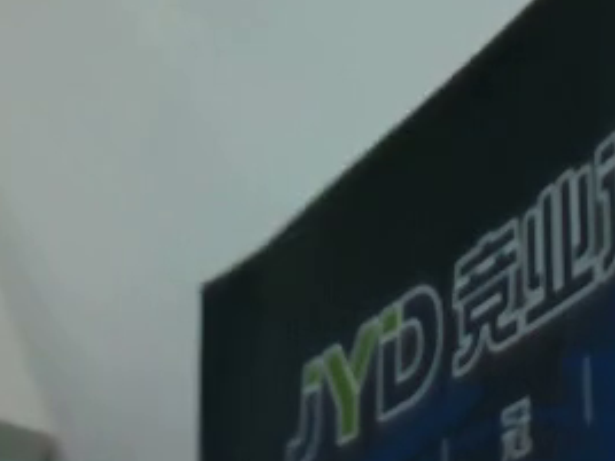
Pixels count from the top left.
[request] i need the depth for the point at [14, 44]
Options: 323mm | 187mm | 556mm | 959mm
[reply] 959mm
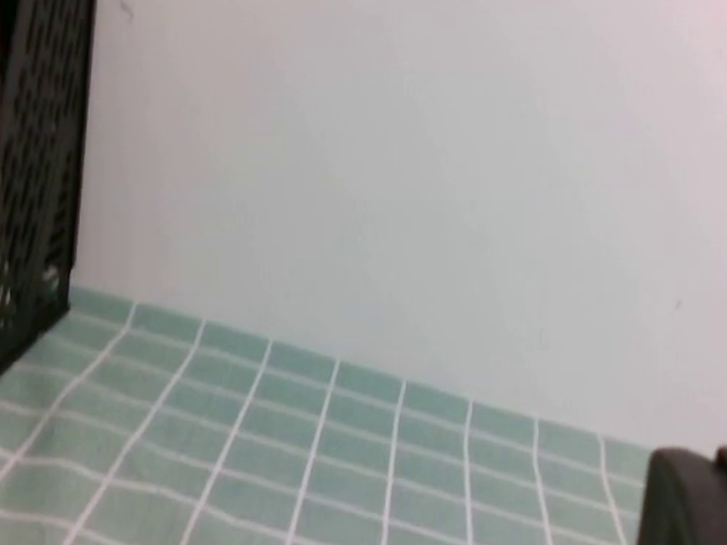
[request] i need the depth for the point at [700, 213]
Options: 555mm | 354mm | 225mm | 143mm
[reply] 555mm
